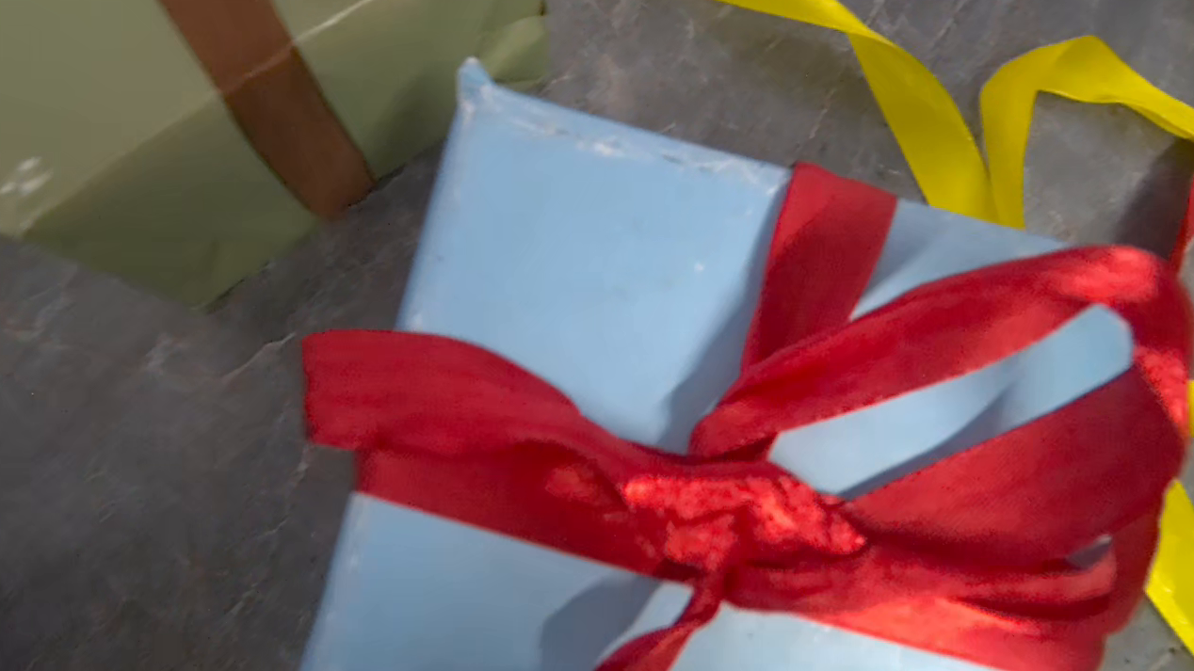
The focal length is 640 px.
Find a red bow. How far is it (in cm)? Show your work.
Location: (934, 562)
Opposite edges: (360, 474), (1186, 405)
Size in the image = √((1186 − 360)² + (474 − 405)²) = 829 px
Actual size ≈ 12.8 cm
Distance = focal length × actual size / size in the image = 640 × 12.8 / 829 = 9.9 cm
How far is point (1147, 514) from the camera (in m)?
0.097
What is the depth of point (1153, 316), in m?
0.096
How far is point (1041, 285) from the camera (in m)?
0.093
